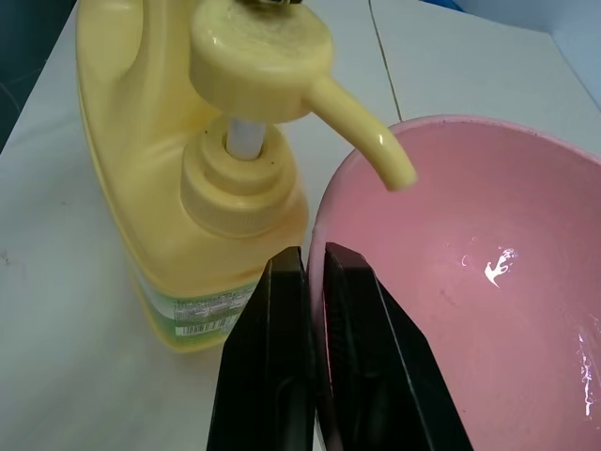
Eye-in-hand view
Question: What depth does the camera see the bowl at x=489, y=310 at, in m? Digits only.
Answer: 0.144

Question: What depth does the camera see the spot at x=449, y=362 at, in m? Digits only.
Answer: 0.131

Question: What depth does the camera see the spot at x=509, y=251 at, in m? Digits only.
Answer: 0.148

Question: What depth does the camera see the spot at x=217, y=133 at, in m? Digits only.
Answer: 0.109

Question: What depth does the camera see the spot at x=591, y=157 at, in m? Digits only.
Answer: 0.123

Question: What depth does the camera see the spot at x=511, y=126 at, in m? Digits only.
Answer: 0.122

